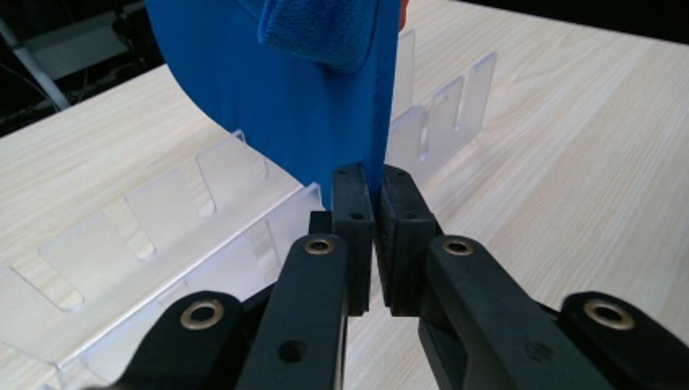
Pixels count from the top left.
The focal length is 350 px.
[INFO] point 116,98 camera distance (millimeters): 373
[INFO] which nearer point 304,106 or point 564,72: point 304,106
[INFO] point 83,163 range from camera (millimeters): 301
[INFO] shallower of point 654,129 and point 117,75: point 654,129
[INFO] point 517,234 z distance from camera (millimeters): 209
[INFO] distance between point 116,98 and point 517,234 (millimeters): 404
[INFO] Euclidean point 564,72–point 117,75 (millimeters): 1870
